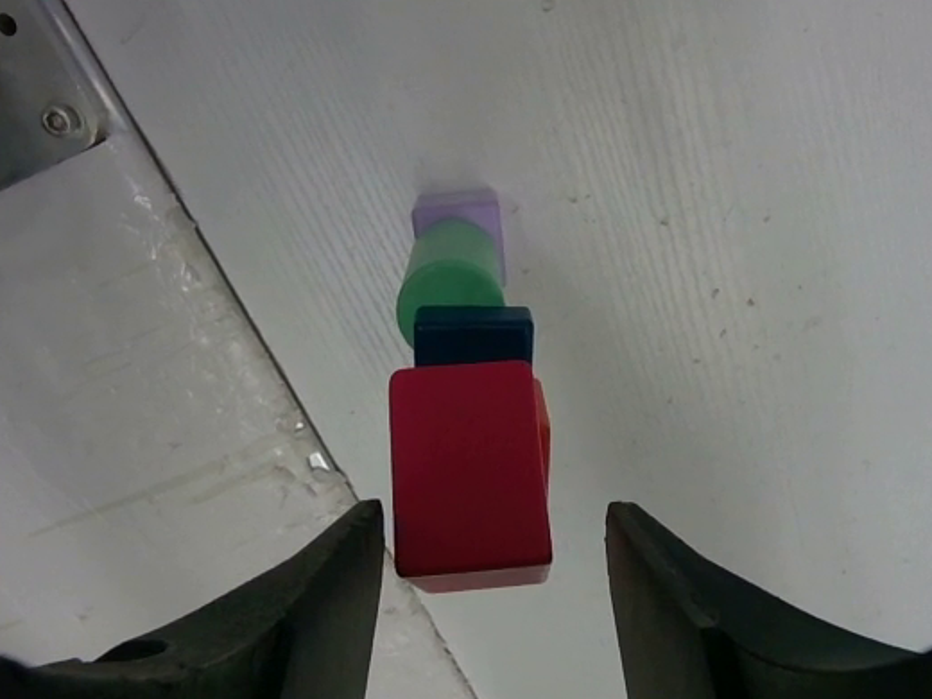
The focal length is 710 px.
How far to go forward till I'm level with the metal mounting plate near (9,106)? A rough figure will do. ~14 cm.
How far away is the pale purple block near (479,207) from the hand's fingertips? A rough figure will do. ~12 cm.
How far is it, along the gripper's heading, from the fingertips to the green cylinder? A rough figure will do. ~7 cm.
How far to the left or right of where the gripper is pointing is the metal mounting plate? A rough figure will do. Left by 16 cm.
left or right of the jaws: the green cylinder Left.
Is the red block near (470,502) less than 3 cm away from the gripper tips or not? Yes or no? Yes.
